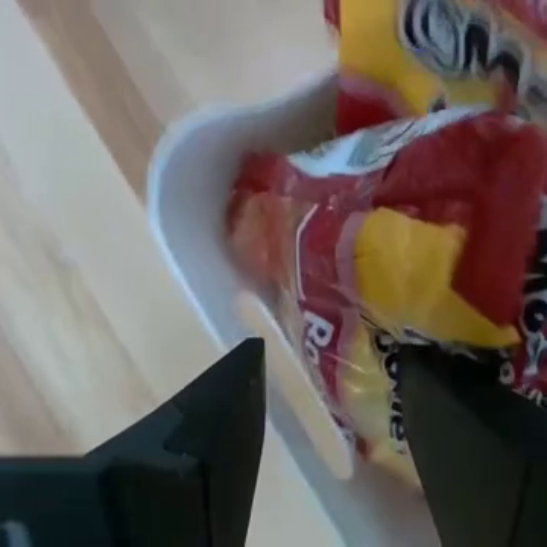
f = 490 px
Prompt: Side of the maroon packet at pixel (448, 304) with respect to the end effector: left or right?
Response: Right.

